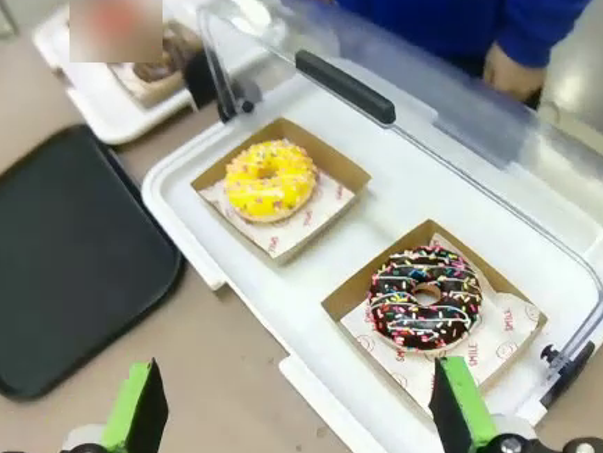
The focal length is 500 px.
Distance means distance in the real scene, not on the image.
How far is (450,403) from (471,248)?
1.199 feet

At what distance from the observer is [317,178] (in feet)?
1.720

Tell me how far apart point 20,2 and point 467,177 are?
10.620ft

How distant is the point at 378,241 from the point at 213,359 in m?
0.191

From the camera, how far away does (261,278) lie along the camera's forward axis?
18.74 inches

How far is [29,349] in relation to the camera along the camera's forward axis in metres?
0.481

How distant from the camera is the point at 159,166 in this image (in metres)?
0.558

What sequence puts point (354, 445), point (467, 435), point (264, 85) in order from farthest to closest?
point (264, 85), point (354, 445), point (467, 435)

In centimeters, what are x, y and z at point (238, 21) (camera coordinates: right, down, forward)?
(-5.6, -17.5, 40.6)

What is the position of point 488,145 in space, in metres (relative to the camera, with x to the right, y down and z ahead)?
(0.116, -0.050, 0.294)

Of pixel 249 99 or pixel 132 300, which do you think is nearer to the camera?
pixel 132 300

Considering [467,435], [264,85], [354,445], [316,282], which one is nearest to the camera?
[467,435]

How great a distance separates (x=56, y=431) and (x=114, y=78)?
504 mm

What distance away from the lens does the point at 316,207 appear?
0.503m

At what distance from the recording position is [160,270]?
0.505 m

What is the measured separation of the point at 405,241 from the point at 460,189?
0.103 meters

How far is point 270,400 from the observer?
412 millimetres

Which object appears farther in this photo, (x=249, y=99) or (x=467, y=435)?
(x=249, y=99)

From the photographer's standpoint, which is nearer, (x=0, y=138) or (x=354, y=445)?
(x=354, y=445)

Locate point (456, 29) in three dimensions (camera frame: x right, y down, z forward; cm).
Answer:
(21.5, -27.5, 64.2)

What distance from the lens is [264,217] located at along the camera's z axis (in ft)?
1.618

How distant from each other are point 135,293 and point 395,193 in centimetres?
28.6

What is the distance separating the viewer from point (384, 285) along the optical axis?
410 mm
